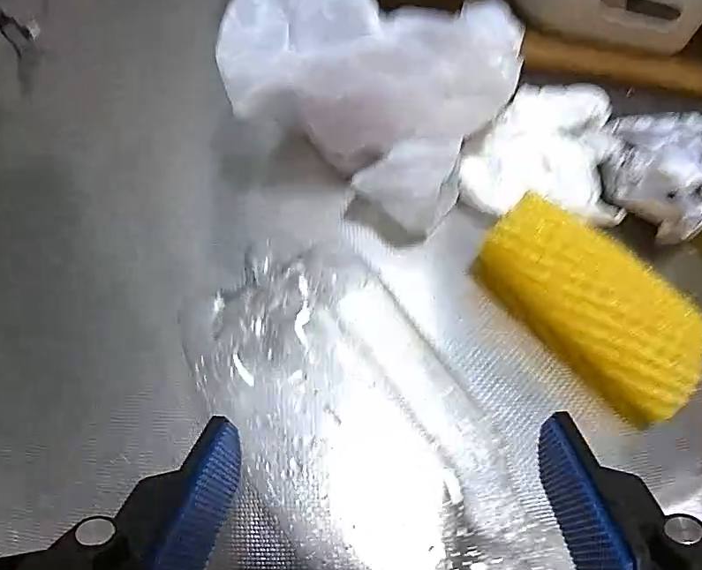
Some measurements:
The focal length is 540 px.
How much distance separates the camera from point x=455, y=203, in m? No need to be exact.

Roughly 0.22 metres.

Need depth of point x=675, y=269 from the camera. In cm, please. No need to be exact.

That's 21 centimetres.

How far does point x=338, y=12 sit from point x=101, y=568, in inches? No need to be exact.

I'd say 7 inches.

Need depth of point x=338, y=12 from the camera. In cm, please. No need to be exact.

Approximately 17 centimetres.

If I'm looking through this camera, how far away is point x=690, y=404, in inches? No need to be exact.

Roughly 7 inches from the viewpoint.

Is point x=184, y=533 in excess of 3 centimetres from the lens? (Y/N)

Y

